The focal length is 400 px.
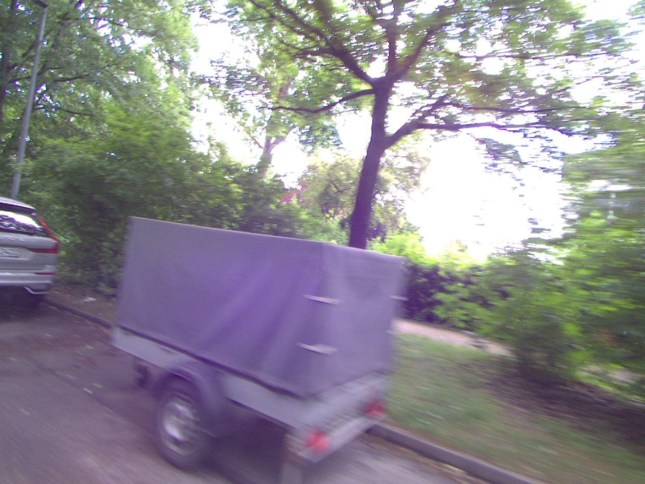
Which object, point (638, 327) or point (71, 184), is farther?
point (71, 184)

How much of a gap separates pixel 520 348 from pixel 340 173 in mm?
12588

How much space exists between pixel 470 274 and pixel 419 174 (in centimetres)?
879

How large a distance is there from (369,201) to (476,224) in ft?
6.38

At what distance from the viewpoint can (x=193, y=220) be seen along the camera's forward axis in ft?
27.2

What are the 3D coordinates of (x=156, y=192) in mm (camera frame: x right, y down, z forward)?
(-3681, -1068, 9192)

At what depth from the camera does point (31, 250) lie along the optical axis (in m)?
5.94

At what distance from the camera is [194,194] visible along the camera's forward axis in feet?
28.6

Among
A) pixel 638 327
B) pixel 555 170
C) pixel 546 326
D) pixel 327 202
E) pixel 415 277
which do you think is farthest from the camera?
pixel 327 202

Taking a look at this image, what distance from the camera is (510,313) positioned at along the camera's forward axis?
6.29 meters

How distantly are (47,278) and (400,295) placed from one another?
548cm

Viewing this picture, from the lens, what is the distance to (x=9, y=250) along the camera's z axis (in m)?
5.72

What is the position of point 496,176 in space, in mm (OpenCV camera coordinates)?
(4537, -1628, 10123)

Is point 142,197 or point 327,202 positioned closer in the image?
point 142,197

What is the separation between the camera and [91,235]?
27.0ft

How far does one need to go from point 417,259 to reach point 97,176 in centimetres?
809

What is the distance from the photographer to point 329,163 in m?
17.5

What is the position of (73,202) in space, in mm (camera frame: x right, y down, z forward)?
(-4487, -678, 7543)

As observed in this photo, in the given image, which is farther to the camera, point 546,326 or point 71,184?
point 71,184

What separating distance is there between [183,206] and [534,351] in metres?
6.44

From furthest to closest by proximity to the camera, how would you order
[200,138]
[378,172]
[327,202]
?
[327,202] > [200,138] > [378,172]

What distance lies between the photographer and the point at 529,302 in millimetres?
5581

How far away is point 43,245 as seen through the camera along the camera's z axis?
238 inches
